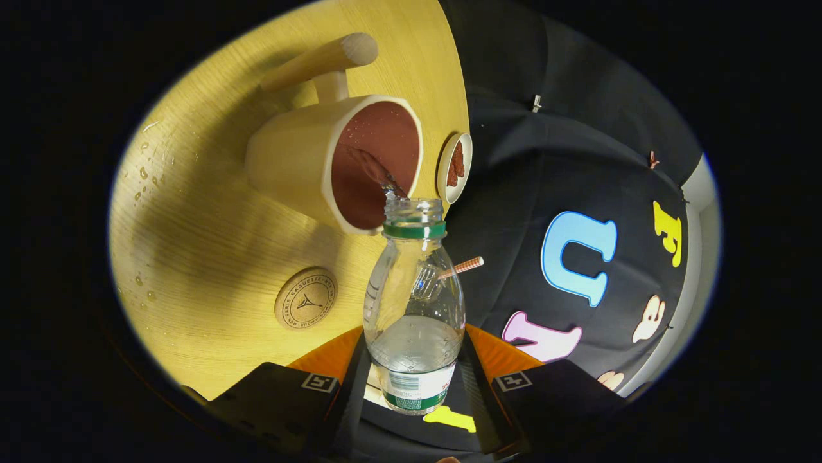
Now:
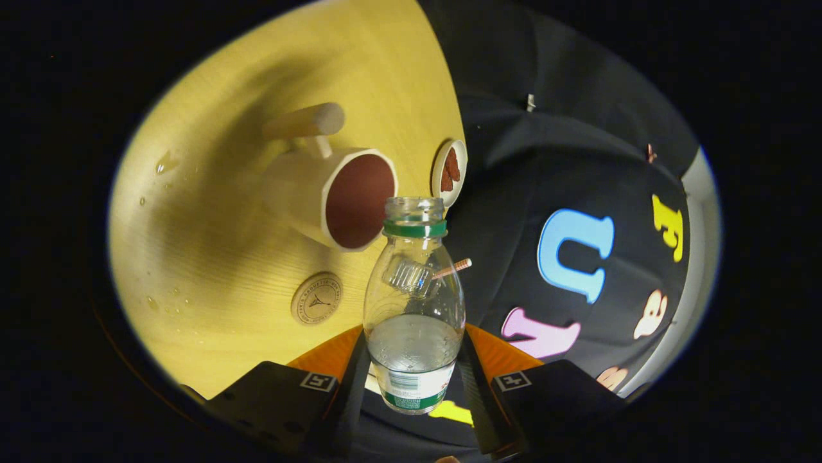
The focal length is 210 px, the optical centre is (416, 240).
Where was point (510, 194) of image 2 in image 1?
[513, 194]
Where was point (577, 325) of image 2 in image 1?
[578, 330]
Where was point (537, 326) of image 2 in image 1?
[538, 331]
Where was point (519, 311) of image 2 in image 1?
[521, 315]
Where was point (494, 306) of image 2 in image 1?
[496, 309]
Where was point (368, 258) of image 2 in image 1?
[369, 254]
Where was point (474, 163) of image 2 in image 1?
[476, 162]
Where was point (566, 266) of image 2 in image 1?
[569, 269]
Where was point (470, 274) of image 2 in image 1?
[471, 277]
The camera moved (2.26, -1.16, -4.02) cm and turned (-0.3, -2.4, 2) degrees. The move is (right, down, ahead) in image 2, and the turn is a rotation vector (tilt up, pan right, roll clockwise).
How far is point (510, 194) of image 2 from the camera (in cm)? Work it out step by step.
Same point in image 1: (513, 194)
Lens distortion: too large to triangulate
Depth by eye: about 68.0 cm
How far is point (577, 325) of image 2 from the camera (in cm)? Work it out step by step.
Same point in image 1: (578, 330)
Lens distortion: too large to triangulate
Depth by eye: about 47.5 cm
